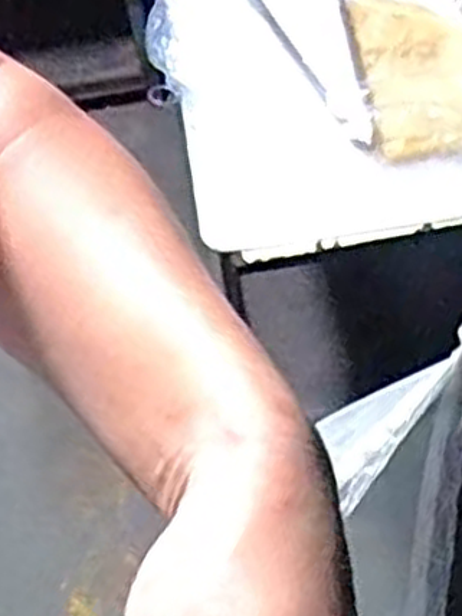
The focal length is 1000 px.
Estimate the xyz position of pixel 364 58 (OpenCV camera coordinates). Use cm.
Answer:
(13.6, -25.3, 101.6)

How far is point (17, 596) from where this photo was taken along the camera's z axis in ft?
5.204

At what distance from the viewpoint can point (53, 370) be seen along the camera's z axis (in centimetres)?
36.9

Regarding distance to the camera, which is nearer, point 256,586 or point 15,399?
point 256,586

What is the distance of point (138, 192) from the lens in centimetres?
38.6

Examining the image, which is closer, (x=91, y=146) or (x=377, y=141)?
(x=91, y=146)

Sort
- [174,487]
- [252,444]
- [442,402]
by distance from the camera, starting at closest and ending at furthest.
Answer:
[252,444] < [174,487] < [442,402]

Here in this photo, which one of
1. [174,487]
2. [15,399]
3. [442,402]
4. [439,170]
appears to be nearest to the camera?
[174,487]

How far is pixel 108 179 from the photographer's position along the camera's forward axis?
390mm

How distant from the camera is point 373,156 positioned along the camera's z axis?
935 mm

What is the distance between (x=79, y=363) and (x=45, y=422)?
4.654 feet

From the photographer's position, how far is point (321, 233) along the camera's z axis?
3.030 feet

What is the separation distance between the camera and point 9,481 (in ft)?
5.507

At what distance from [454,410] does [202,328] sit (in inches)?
21.09

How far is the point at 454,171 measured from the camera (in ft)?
3.045

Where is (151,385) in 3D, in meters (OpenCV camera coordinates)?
(-0.025, 0.025, 0.319)

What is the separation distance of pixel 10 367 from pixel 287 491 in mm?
1543

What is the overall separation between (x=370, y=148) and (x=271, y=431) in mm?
687

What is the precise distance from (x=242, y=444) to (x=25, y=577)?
4.647 ft

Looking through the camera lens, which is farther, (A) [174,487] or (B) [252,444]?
(A) [174,487]

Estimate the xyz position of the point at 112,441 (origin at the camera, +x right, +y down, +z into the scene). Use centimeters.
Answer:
(-4.0, 4.5, 34.0)

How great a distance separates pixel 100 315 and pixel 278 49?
0.754 m

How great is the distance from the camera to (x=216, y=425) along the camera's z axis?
0.289 meters
